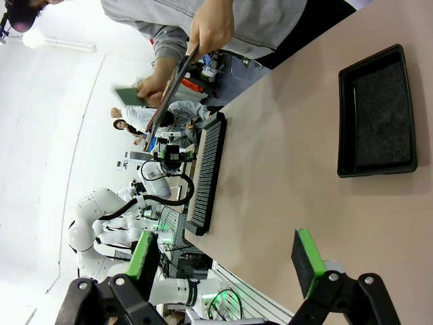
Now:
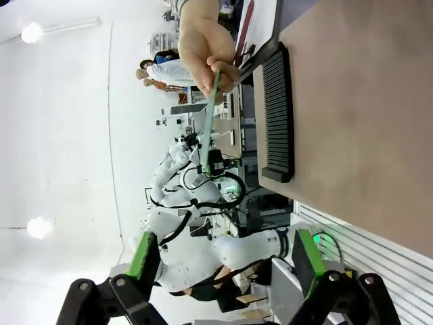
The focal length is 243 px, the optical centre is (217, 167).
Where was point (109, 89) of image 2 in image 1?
[84, 118]
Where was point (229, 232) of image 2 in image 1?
[157, 279]
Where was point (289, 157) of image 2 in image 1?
[206, 214]
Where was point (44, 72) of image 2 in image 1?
[32, 80]
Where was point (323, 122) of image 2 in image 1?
[235, 187]
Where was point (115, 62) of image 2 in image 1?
[97, 94]
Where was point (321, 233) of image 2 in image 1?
[229, 290]
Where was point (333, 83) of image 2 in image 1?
[248, 155]
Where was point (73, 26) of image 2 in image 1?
[70, 45]
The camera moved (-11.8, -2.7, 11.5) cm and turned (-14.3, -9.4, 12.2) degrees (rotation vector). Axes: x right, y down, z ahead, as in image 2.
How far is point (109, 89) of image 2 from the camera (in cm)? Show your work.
Same point in image 1: (84, 118)
Lens distortion: too large to triangulate
Depth by eye ≈ 483.6 cm
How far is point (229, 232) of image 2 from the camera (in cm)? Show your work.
Same point in image 1: (157, 279)
Lens distortion: too large to triangulate
Depth by eye ≈ 223.6 cm
